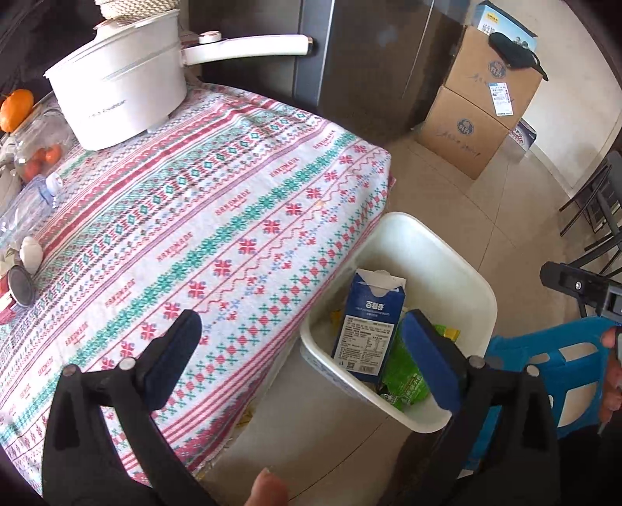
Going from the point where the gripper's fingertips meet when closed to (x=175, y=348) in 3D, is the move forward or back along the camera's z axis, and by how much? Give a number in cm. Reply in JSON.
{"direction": "back", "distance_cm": 5.4}

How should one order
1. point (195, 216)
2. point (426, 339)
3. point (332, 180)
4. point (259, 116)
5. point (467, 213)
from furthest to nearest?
point (467, 213), point (259, 116), point (332, 180), point (195, 216), point (426, 339)

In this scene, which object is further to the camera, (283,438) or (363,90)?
(363,90)

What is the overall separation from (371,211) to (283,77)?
373mm

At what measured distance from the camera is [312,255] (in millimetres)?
199

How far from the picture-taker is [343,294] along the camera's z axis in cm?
38.7

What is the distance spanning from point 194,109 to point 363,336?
1.479 ft

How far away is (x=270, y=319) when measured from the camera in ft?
0.565

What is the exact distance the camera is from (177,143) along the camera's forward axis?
27.0 centimetres

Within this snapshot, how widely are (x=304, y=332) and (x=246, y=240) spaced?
102mm

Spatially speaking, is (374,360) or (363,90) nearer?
(374,360)

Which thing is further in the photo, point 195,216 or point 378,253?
point 378,253

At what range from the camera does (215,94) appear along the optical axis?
329 millimetres

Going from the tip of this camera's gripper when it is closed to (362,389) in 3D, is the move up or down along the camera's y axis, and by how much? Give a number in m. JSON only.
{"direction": "down", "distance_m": 0.101}

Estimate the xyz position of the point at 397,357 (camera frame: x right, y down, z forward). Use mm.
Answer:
(157, 183, 338)

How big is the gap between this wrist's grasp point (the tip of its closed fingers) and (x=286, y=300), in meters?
0.051

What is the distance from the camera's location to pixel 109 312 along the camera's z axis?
0.158m

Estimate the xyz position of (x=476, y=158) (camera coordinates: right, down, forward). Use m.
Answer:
(0.727, -0.361, 0.744)

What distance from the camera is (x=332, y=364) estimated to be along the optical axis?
0.204 metres

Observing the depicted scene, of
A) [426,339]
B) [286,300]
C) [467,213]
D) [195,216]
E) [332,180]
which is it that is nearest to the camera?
[426,339]

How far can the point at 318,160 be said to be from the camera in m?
0.263

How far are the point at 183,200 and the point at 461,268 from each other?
0.360 m

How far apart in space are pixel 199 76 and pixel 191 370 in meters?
0.731

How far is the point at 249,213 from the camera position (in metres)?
0.221

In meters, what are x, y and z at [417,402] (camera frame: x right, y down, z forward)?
(0.159, 0.215, 0.246)

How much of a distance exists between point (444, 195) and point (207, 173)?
2.606ft

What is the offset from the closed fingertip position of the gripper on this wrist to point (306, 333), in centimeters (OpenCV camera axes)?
(0.5, 5.0, 8.7)
